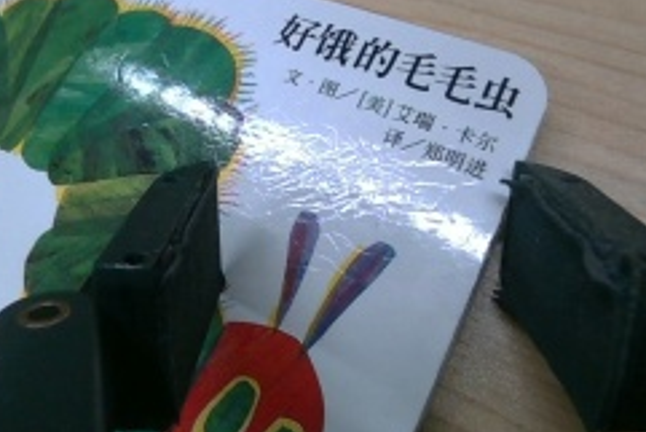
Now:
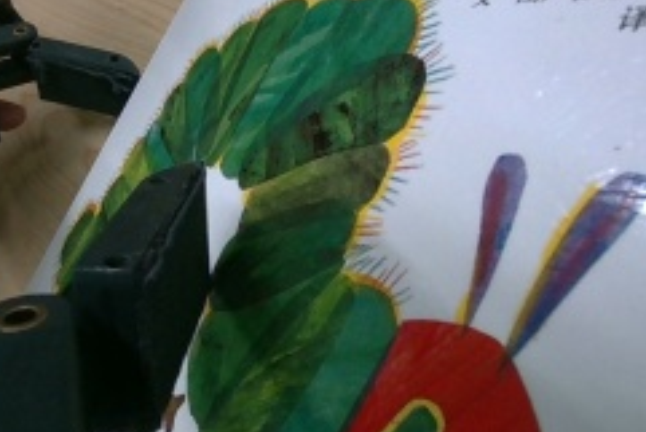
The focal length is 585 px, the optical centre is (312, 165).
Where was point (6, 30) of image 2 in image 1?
out of view
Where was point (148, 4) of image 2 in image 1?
out of view
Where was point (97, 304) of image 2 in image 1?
on the gripper
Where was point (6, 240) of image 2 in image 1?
out of view
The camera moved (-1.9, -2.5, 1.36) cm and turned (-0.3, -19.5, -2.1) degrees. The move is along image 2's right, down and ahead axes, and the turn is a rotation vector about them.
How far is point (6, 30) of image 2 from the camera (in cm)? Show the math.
In image 1: out of view, so can't triangulate
Depth ≈ 20.4 cm
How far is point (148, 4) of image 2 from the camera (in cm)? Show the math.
In image 1: out of view, so can't triangulate
Depth ≈ 24.0 cm
